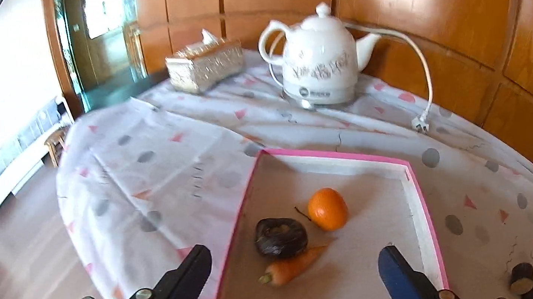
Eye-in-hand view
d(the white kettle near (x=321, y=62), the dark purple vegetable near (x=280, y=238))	12.0 inches
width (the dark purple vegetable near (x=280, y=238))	1.7 inches
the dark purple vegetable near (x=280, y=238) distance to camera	7.3 inches
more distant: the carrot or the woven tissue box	The woven tissue box
